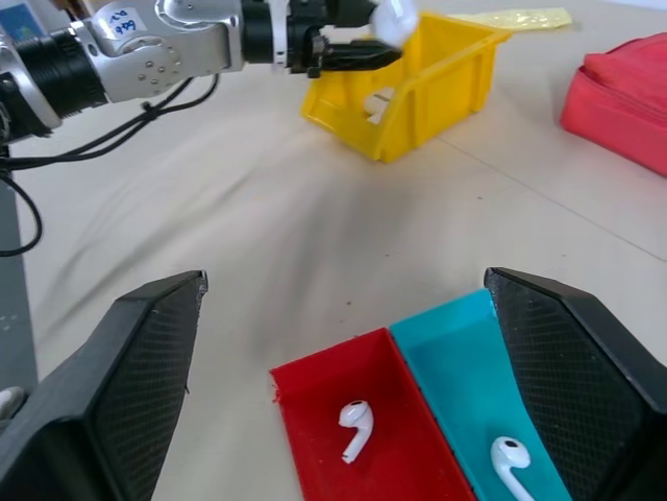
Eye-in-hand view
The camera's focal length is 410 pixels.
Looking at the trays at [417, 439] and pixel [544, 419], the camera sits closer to pixel [544, 419].
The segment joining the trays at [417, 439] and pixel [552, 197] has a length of 9.6 inches.
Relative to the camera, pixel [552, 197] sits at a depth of 13.9 inches.
